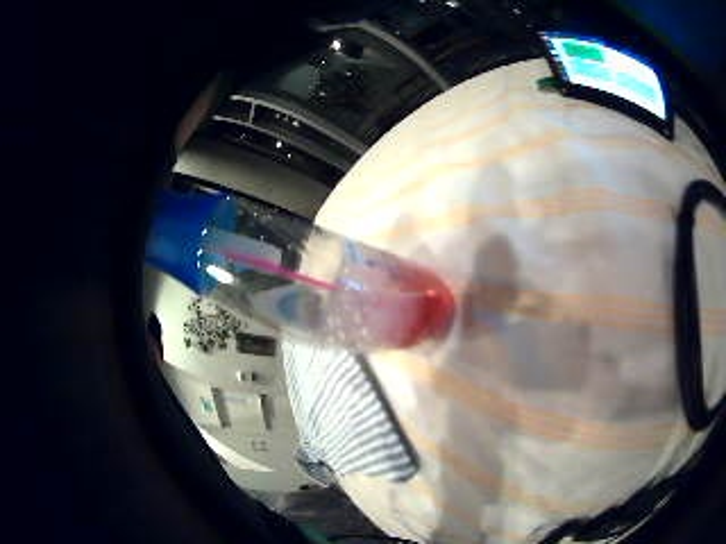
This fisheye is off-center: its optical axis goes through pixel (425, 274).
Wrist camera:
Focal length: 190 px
The spot at [575, 316] appears at a camera distance of 8.1 cm.
In the real scene, the spot at [575, 316] and the spot at [575, 286] are separated by 1.7 cm, point to point.
The spot at [577, 318] appears at a camera distance of 7.9 cm.
A string stretched from the spot at [479, 236] to the spot at [541, 418] would measure 13.3 cm.
The Euclidean distance from the spot at [473, 227] to the spot at [395, 180] measures 17.8 cm.
